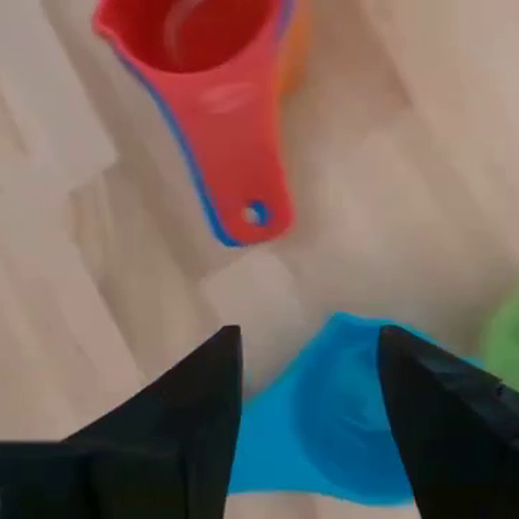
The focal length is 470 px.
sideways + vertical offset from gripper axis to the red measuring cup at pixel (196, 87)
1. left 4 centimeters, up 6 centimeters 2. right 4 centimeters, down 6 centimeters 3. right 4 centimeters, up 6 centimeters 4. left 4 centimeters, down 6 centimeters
1
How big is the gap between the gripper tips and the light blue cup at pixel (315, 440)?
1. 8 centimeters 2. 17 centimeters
1
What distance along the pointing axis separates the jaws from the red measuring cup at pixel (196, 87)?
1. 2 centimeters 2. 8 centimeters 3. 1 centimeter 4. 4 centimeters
2
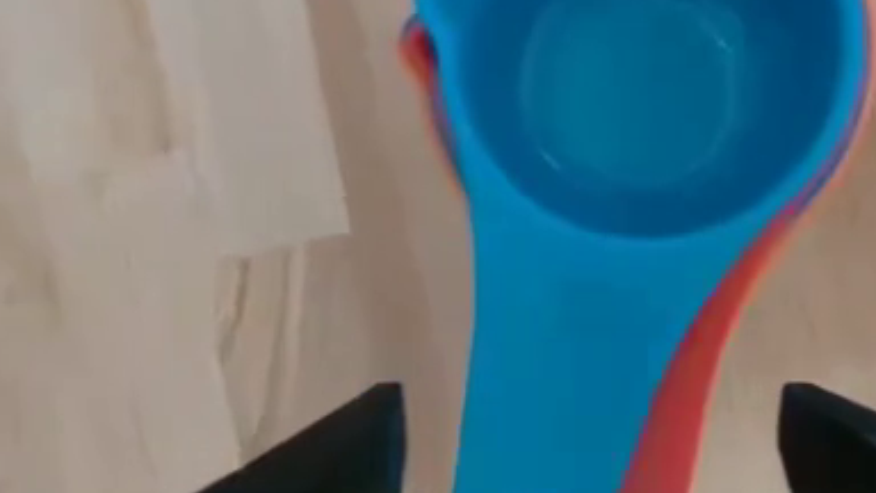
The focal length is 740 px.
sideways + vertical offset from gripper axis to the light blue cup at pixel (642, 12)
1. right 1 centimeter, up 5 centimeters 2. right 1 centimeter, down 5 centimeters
1
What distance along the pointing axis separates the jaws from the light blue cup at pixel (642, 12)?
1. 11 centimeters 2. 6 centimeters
2
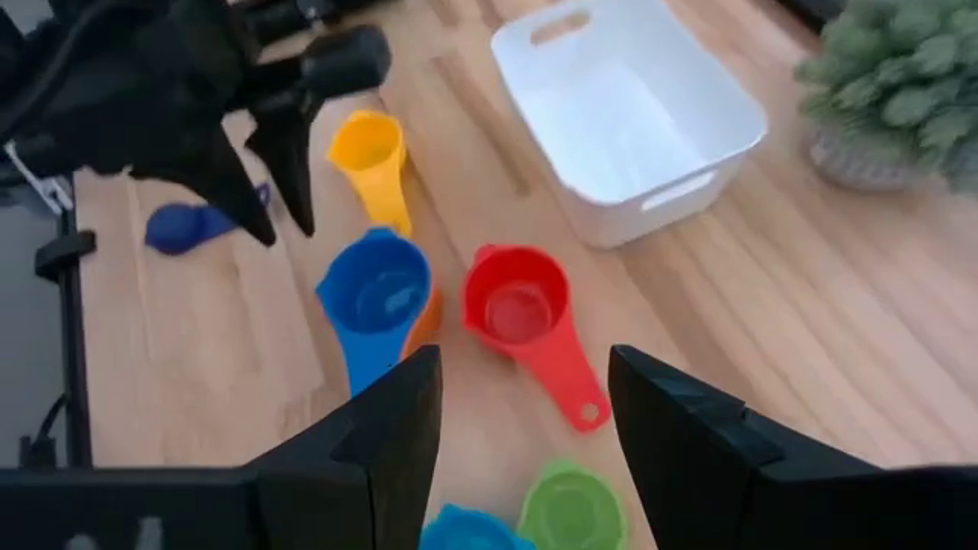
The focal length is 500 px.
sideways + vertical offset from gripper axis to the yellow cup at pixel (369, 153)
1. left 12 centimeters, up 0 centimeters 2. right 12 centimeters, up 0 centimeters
1
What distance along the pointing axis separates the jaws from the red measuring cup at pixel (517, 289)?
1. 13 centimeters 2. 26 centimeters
2
